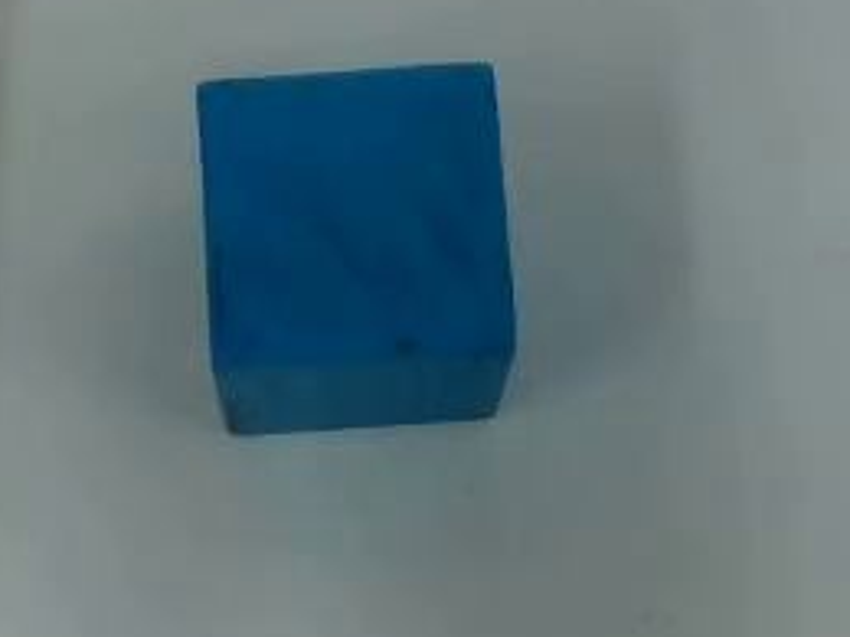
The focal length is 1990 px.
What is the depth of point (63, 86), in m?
0.383
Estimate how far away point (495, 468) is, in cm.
36.4
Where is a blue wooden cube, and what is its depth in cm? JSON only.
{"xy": [354, 246], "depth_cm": 32.0}
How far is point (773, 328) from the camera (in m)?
0.369
